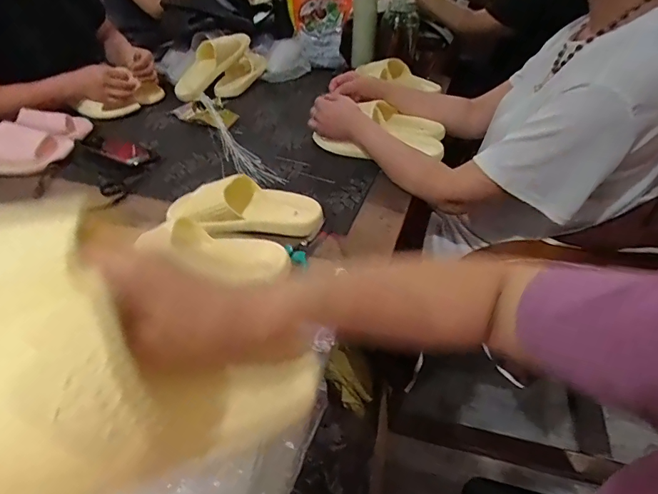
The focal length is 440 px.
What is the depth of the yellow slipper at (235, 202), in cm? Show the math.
Edges: (168, 207), (323, 214)
Physical size across the line of sight ~ 24.5 cm
Apparent size = sqrt((323 - 168)**2 + (214 - 207)**2) = 155 px
Depth = focal length * physical size / apparent size = 440 * 24.5 / 155 = 69.5 cm
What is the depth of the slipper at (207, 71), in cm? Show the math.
Edges: (177, 98), (244, 33)
Physical size across the line of sight ~ 23.9 cm
Apparent size = sqrt((244 - 177)**2 + (98 - 33)**2) = 93 px
Depth = focal length * physical size / apparent size = 440 * 23.9 / 93 = 113.1 cm
